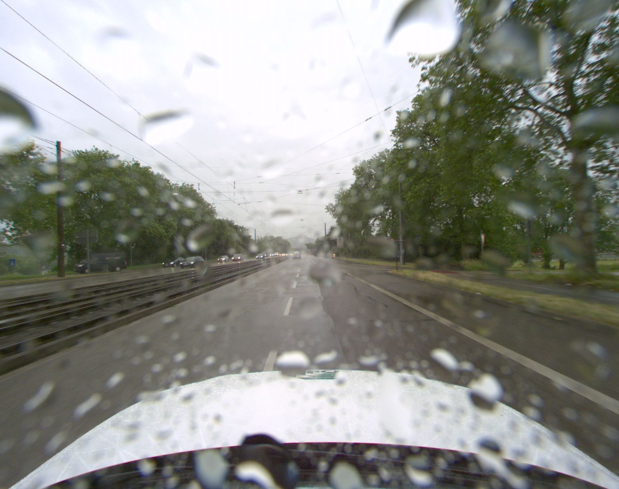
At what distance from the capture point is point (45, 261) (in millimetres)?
44999

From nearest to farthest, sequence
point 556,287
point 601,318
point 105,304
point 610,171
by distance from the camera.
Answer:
point 601,318, point 105,304, point 556,287, point 610,171

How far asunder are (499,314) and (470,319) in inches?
44.6

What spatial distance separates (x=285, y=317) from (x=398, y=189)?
109ft

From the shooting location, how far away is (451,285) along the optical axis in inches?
486

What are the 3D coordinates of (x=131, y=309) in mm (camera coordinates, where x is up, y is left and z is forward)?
(-1828, 5082, 9017)

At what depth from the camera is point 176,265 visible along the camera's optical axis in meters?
47.1

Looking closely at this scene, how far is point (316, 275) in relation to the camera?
1988 centimetres

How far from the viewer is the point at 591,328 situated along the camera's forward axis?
5868 millimetres

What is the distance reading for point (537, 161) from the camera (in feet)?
49.1

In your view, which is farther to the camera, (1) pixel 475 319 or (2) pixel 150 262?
(2) pixel 150 262

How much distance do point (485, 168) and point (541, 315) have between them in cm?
1117

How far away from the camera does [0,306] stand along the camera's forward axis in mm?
10389

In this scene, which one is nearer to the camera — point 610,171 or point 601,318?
point 601,318

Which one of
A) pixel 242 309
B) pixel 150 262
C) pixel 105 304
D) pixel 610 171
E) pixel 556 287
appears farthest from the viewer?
pixel 150 262

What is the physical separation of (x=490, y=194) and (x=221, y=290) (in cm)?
2771

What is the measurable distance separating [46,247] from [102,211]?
11.9 metres

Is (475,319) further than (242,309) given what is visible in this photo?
No

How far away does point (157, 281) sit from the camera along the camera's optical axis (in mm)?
19872

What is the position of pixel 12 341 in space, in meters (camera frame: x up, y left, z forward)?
(-1.90, 5.86, 6.20)

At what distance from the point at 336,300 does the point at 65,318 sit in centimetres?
748

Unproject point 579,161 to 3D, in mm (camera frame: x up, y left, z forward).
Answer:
(3196, -10539, 12456)

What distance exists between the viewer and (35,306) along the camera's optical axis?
10894 mm
